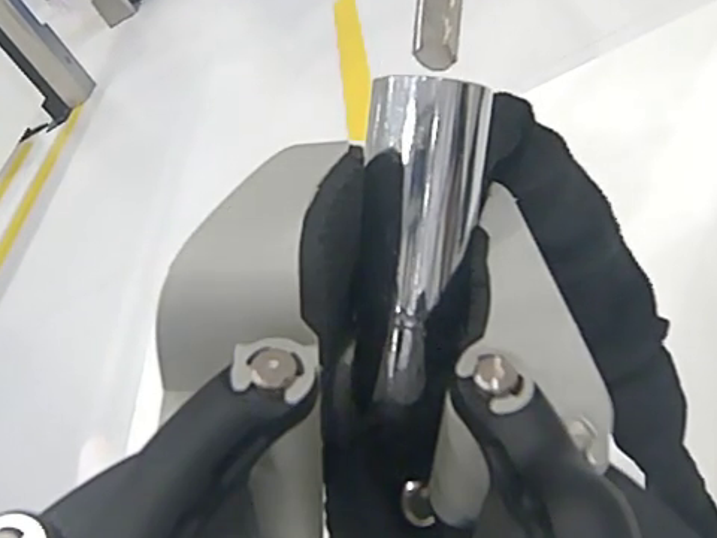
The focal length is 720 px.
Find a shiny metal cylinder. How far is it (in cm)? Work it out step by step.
Pixel: (424, 153)
Endpoints: (401, 406), (433, 79)
Span in the image = √((433 - 401)² + (406 - 79)²) = 329 px
Physical span ≈ 4.9 cm
Depth = focal length · physical span / span in the image = 720 · 4.9 / 329 = 10.7 cm
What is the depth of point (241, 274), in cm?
9.4
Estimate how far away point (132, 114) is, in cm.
331.9
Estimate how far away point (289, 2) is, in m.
3.343
